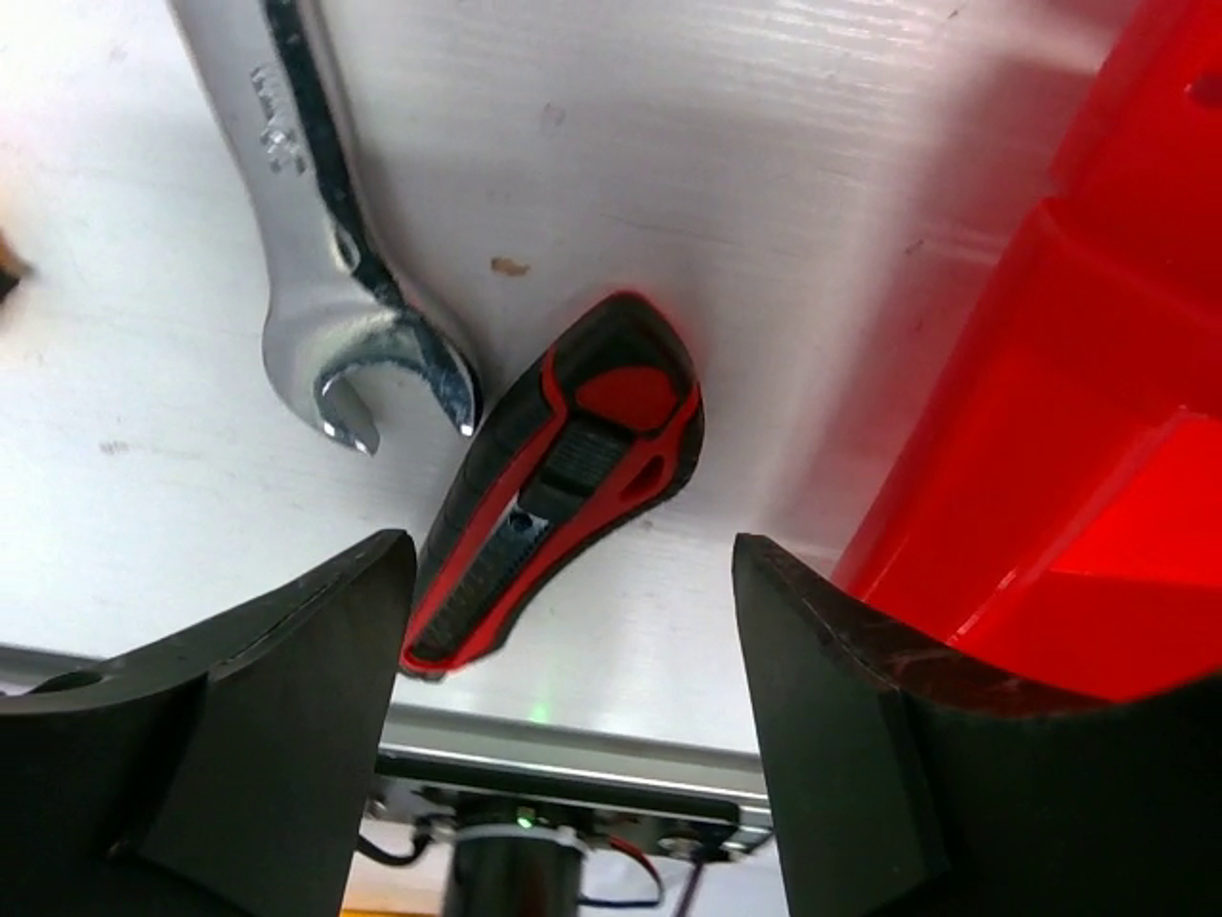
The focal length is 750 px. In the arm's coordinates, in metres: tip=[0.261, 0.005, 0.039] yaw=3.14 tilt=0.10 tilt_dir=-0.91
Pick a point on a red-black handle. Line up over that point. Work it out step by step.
Red-black handle: pixel (562, 478)
Spot straight below the gripper: (574, 509)
Gap right in the picture ≈ -0.002 m
Gap up in the picture ≈ 0.009 m
Picture right, in the arm's axes = (cos(yaw), sin(yaw)) = (cos(3.14), sin(3.14)) = (-1.000, 0.002)
Picture up, in the arm's axes = (-sin(yaw), cos(yaw)) = (-0.002, -1.000)
Move = gap right * picture right + gap up * picture up = -0.002 * (-1.000, 0.002) + 0.009 * (-0.002, -1.000) = (0.002, -0.009) m
Target = tip + move = (0.261, 0.005) + (0.002, -0.009) = (0.263, -0.004) m
Distance to move = sqrt(0.002^2 + (-0.009)^2) = 0.009 m
Already lined up (within 0.02 m)? 0.009 < 0.02, so yes
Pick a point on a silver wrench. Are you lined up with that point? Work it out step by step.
Silver wrench: pixel (314, 230)
Spot straight below the gripper: (574, 509)
Gap right in the picture ≈ -0.044 m
Gap up in the picture ≈ 0.056 m
Picture right, in the arm's axes = (cos(yaw), sin(yaw)) = (cos(3.14), sin(3.14)) = (-1.000, 0.002)
Picture up, in the arm's axes = (-sin(yaw), cos(yaw)) = (-0.002, -1.000)
Move = gap right * picture right + gap up * picture up = -0.044 * (-1.000, 0.002) + 0.056 * (-0.002, -1.000) = (0.044, -0.056) m
Target = tip + move = (0.261, 0.005) + (0.044, -0.056) = (0.305, -0.051) m
Distance to move = sqrt(0.044^2 + (-0.056)^2) = 0.071 m
Lined up (within 0.02 m)? 0.071 >= 0.02, so no
